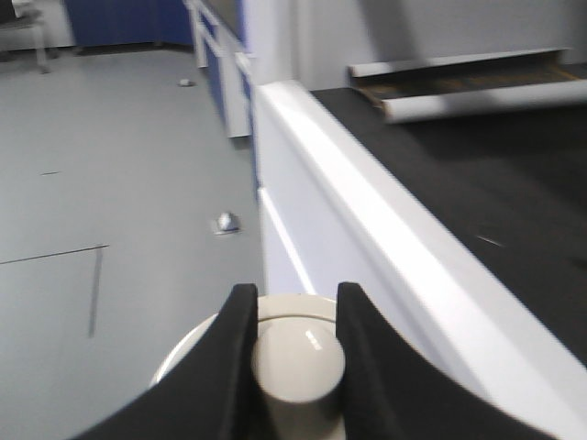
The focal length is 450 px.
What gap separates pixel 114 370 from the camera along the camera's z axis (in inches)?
52.51

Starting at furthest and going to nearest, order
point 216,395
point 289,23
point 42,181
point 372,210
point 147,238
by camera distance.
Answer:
point 42,181, point 147,238, point 289,23, point 372,210, point 216,395

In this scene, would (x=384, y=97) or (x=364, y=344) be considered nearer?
(x=364, y=344)

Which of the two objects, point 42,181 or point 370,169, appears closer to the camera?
point 370,169

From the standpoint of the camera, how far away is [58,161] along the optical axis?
8.216ft

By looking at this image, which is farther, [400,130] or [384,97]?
[384,97]

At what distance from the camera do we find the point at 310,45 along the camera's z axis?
0.729m

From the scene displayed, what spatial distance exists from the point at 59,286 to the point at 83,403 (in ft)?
1.793

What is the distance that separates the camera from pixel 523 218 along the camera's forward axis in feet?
1.446

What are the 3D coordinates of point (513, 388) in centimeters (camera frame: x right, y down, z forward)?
(12.6, 10.5, 26.0)

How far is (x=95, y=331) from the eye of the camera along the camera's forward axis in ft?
4.803

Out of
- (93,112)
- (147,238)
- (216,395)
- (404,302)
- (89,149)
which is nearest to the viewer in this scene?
(216,395)

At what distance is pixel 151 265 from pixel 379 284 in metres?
1.468

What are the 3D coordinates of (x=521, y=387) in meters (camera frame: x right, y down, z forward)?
(0.130, 0.104, 0.260)

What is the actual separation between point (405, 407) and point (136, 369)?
4.690 feet

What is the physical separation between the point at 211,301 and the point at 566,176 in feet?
4.157

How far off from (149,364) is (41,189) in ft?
4.335

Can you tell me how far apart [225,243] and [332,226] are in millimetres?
1368

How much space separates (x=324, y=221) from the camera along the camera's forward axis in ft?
1.824

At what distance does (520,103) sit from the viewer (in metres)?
0.649

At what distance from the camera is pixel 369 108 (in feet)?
2.281

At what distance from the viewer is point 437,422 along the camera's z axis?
0.062 metres

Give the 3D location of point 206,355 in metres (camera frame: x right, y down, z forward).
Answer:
(-0.016, 0.028, 0.085)
